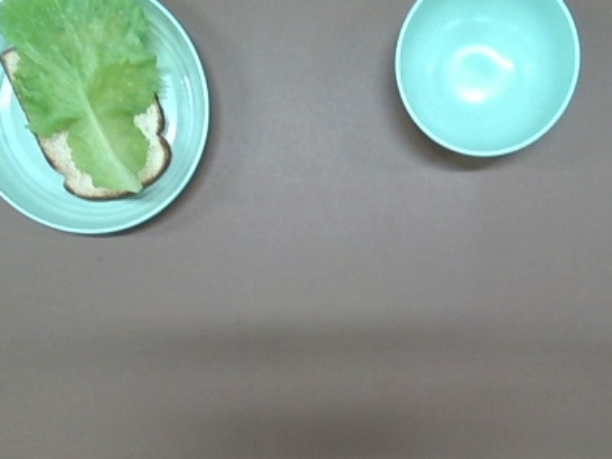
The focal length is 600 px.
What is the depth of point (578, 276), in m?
0.52
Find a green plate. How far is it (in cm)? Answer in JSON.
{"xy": [0, 142], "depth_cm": 48.9}
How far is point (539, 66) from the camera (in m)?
0.46
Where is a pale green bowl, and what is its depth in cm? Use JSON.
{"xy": [486, 49], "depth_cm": 47.5}
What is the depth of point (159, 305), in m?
0.53
